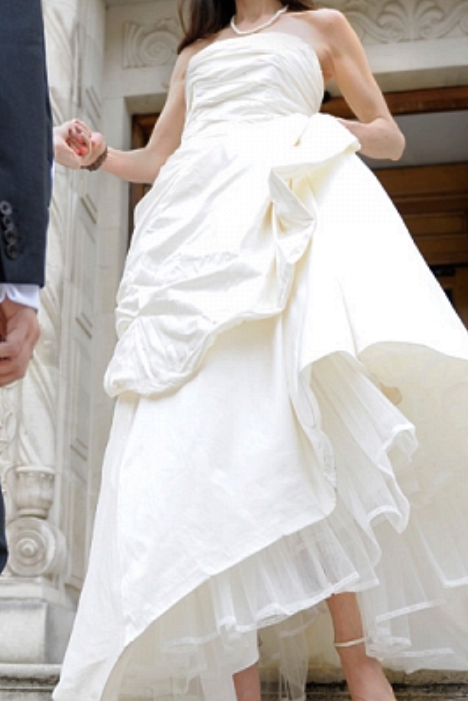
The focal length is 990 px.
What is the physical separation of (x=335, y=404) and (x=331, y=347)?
0.53 ft

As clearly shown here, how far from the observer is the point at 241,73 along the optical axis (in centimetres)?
301

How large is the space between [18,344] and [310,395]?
3.63 feet

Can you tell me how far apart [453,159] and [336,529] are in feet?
19.2

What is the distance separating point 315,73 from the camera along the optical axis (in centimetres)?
309

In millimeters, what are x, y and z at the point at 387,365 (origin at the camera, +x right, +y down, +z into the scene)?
(393, 38, 2603)

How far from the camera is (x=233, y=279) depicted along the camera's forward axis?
2605mm

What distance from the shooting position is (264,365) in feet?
8.29

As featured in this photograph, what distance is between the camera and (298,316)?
8.29ft

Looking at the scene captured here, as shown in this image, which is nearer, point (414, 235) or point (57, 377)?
point (57, 377)

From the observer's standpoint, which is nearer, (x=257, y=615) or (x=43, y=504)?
(x=257, y=615)

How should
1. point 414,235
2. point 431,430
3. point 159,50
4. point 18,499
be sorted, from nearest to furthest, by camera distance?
point 431,430 < point 18,499 < point 159,50 < point 414,235

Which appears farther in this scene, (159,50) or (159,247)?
(159,50)

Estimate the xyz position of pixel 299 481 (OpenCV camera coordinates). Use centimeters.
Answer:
(15, 30, 232)

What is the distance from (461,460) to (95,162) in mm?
1297

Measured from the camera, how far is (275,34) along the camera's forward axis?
3.07 meters

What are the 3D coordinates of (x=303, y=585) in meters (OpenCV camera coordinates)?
(0.16, 0.54, 2.31)

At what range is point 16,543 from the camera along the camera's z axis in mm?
4228

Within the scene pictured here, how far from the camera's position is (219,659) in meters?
2.35

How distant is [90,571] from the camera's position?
2.57 meters

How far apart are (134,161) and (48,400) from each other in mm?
1728

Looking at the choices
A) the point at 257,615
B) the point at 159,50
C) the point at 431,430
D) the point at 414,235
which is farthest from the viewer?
the point at 414,235

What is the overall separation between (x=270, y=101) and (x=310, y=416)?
110cm
